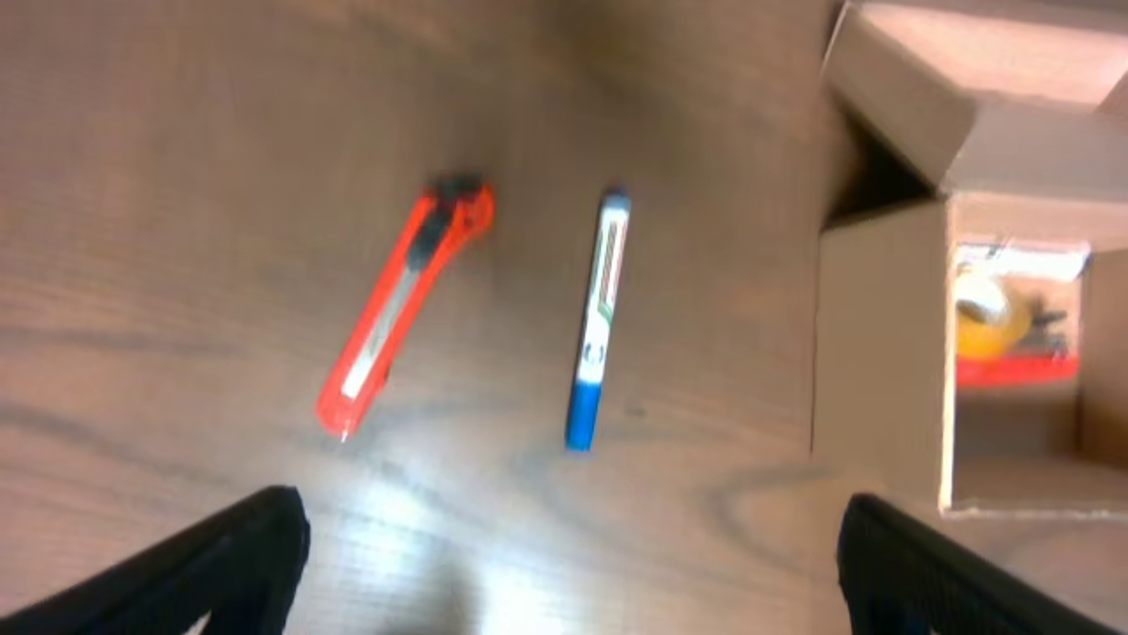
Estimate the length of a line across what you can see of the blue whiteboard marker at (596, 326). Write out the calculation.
Real size ≈ 14.4 cm
Edge pixels: (577, 450), (618, 191)
Size in pixels = √((618 - 577)² + (450 - 191)²) = 262 px
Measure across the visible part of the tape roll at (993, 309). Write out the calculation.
Real size ≈ 4.9 cm
Edge pixels: (991, 276), (996, 357)
Size in pixels = √((996 - 991)² + (357 - 276)²) = 81 px
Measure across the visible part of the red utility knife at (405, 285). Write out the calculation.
Real size ≈ 15.1 cm
Edge pixels: (320, 417), (477, 177)
Size in pixels = √((477 - 320)² + (417 - 177)²) = 287 px
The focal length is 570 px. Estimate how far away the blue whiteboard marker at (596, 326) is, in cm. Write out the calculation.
Distance = focal length × real size / size in pixels = 570 × 14.4 / 262 = 31.3 cm
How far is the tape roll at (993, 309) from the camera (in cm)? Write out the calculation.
Distance = focal length × real size / size in pixels = 570 × 4.9 / 81 = 34.5 cm
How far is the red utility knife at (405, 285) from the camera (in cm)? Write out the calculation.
Distance = focal length × real size / size in pixels = 570 × 15.1 / 287 = 30.0 cm
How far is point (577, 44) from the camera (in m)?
0.318
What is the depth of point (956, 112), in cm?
24.9
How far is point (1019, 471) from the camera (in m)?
0.327
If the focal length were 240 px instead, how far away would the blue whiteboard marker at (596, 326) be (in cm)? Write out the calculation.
Distance = focal length × real size / size in pixels = 240 × 14.4 / 262 = 13.2 cm
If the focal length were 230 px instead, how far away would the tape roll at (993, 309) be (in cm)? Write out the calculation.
Distance = focal length × real size / size in pixels = 230 × 4.9 / 81 = 13.9 cm
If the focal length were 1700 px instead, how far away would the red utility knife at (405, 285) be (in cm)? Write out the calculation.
Distance = focal length × real size / size in pixels = 1700 × 15.1 / 287 = 89.4 cm
